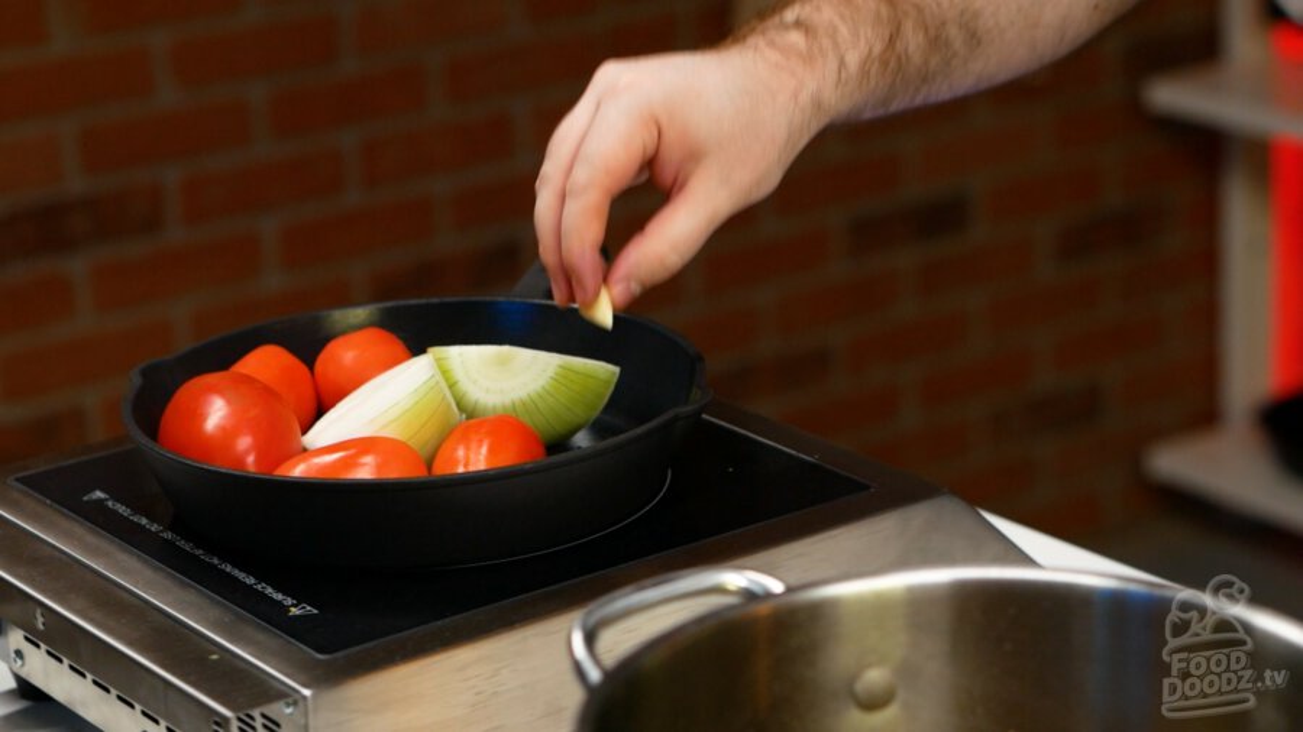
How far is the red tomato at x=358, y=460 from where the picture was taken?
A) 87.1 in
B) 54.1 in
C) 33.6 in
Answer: B) 54.1 in
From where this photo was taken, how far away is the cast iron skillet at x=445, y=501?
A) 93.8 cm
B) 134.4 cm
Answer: B) 134.4 cm
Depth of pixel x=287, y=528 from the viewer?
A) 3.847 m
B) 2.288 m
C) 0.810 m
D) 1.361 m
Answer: D) 1.361 m
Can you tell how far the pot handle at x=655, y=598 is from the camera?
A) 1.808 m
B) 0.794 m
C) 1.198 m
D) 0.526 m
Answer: C) 1.198 m
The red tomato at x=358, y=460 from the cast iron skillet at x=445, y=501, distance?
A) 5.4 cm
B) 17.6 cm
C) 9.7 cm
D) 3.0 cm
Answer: A) 5.4 cm
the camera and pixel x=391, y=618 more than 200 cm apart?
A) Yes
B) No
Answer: B) No
